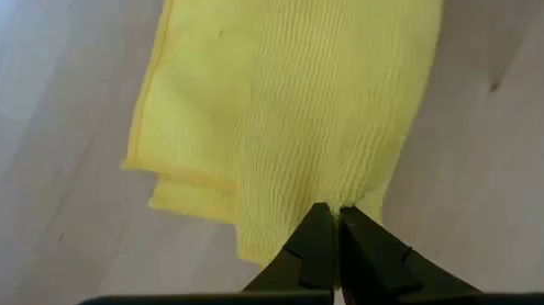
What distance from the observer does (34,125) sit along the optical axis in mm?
225

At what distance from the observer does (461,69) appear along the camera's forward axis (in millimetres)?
162

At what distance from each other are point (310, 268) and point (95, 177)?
0.181m

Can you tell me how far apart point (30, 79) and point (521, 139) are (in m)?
0.275

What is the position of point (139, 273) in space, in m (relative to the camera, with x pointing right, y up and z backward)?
(-0.071, -0.065, -0.195)

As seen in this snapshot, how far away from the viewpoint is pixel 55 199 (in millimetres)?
215

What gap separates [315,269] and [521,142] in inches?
5.44

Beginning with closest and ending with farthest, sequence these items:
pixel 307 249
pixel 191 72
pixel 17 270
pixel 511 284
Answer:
1. pixel 307 249
2. pixel 511 284
3. pixel 191 72
4. pixel 17 270

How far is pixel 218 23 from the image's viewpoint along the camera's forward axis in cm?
18.5

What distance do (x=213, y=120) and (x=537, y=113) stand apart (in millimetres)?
148

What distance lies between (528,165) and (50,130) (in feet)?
0.844

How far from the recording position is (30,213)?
0.717 feet

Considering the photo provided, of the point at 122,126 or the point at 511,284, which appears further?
the point at 122,126

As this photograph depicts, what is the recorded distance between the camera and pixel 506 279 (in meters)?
0.146

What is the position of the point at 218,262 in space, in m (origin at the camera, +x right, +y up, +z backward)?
(-0.027, -0.057, -0.183)

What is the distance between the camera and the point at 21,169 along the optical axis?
0.224 m

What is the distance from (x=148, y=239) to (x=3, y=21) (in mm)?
175

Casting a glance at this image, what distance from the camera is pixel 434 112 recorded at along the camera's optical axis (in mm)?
163

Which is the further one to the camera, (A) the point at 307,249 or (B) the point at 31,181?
(B) the point at 31,181

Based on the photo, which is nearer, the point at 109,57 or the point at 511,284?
the point at 511,284

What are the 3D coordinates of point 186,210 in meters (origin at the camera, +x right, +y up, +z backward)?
(-0.045, -0.030, -0.189)

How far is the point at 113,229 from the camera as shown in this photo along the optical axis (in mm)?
202

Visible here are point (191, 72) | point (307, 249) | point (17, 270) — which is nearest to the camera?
point (307, 249)
